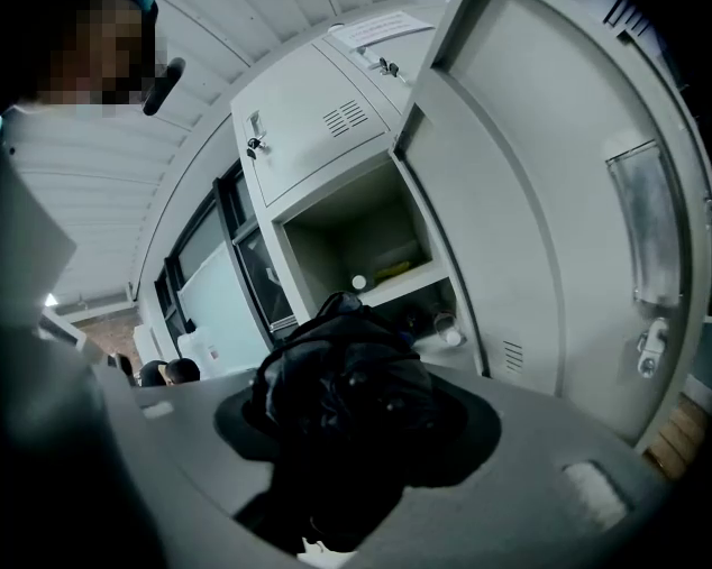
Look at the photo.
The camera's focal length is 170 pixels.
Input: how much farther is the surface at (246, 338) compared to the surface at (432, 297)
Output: ~73.4 centimeters.
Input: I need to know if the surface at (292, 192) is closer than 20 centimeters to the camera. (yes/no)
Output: No.
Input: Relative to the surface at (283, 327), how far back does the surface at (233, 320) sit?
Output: ~18.1 centimeters.
